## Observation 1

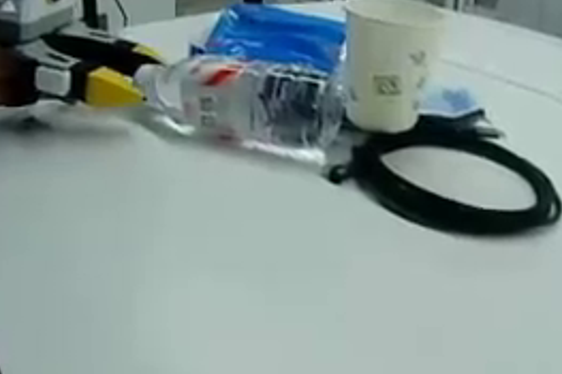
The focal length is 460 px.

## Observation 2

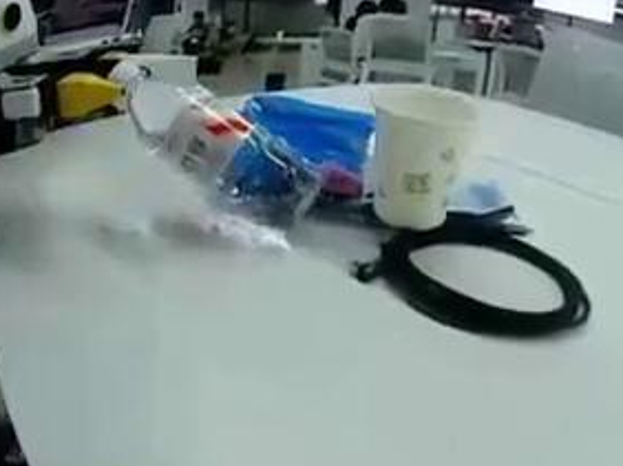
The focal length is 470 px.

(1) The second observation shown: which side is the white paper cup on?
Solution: Right
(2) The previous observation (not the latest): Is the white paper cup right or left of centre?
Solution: Right
